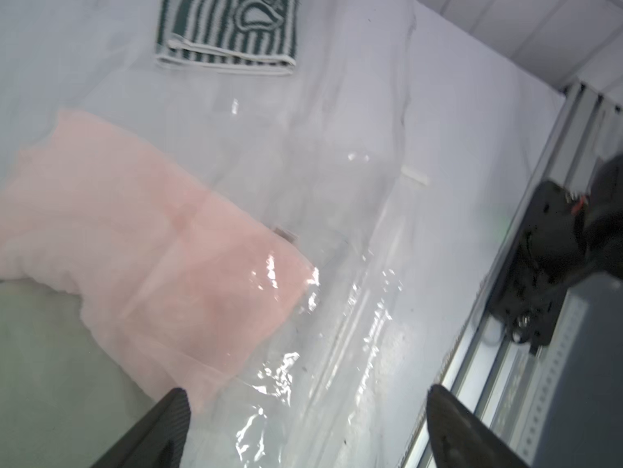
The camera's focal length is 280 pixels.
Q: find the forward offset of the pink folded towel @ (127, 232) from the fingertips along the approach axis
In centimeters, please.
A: 17.6 centimeters
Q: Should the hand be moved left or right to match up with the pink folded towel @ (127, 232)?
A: left
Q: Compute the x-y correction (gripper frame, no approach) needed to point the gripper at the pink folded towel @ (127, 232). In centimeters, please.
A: left 15.9 centimeters / down 2.5 centimeters
